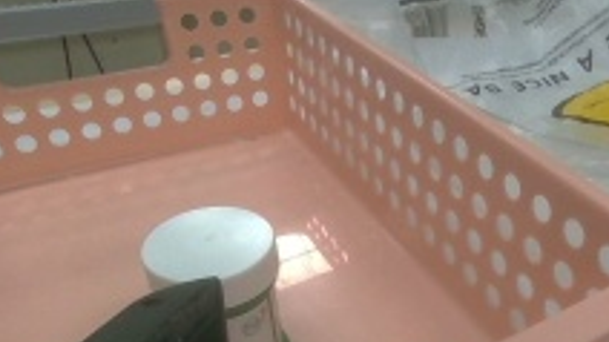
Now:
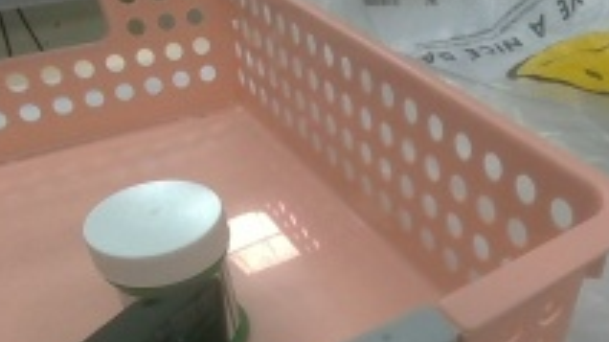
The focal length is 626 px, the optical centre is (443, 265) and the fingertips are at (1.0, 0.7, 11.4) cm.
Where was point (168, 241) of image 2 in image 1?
[221, 267]
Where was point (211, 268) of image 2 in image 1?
[260, 295]
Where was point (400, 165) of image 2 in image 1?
[447, 200]
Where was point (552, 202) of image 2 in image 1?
[601, 248]
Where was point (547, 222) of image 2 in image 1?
[595, 268]
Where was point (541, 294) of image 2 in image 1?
out of view
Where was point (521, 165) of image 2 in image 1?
[570, 209]
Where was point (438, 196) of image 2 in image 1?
[483, 234]
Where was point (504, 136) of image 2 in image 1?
[554, 179]
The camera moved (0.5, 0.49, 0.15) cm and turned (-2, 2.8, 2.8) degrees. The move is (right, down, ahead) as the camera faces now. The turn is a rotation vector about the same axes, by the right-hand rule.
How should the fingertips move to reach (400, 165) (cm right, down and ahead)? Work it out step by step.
Same point in image 1: (447, 200)
Lens distortion: small
Without the rotation = (447, 200) rotated by (2, -2.8, -2.8) degrees = (413, 178)
Parallax in x = 413 - 400 = 13 px
Pixels from centre = 413 - 443 = -30 px
Depth = (focal length · move right - pixels from centre · move ahead) / parallax = (626 · 0.5 - (-30) · 0.15) / 13 = (313 - (-4.5)) / 13 = 317.5 / 13 = 24.4 cm
Right of the camera = (x - centre x) · depth / focal length = (400 - 443) · 24.4 / 626 = -1.7 cm
Down from the camera = (y - centre y) · depth / focal length = (165 - 265) · 24.4 / 626 = -3.9 cm
From the fingertips = (right, down, depth) - fingertips = (-1.7, -3.9, 24.4) - (1.0, 0.7, 11.4) = (-2.7, -4.6, 13.0) cm
Between the fingers? no
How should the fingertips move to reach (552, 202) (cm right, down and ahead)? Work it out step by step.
Same point in image 1: (601, 248)
Lens distortion: small
Without the rotation = (601, 248) rotated by (2, -2.8, -2.8) degrees = (568, 220)
Parallax in y = 220 - 202 = 18 px
Pixels from centre = 220 - 265 = -45 px
Depth = (focal length · move down - pixels from centre · move ahead) / parallax = (626 · 0.49 - (-45) · 0.15) / 18 = (306.74 - (-6.75)) / 18 = 313.49 / 18 = 17.4 cm
Right of the camera = (x - centre x) · depth / focal length = (552 - 443) · 17.4 / 626 = 3.0 cm
Down from the camera = (y - centre y) · depth / focal length = (202 - 265) · 17.4 / 626 = -1.8 cm
From the fingertips = (right, down, depth) - fingertips = (3.0, -1.8, 17.4) - (1.0, 0.7, 11.4) = (2.0, -2.5, 6.0) cm
Between the fingers? no
